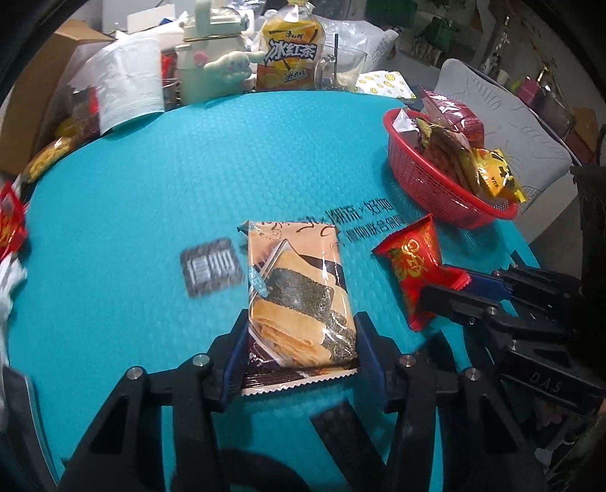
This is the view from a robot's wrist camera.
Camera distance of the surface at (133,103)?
The surface at (133,103) sits about 6.7 inches away.
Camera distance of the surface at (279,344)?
The surface at (279,344) sits about 4.1 inches away.
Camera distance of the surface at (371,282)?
The surface at (371,282) sits about 6.1 inches away.
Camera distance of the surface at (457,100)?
The surface at (457,100) sits about 16.7 inches away.
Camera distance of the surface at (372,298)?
The surface at (372,298) sits about 5.9 inches away.
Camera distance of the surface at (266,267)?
The surface at (266,267) sits about 4.9 inches away.
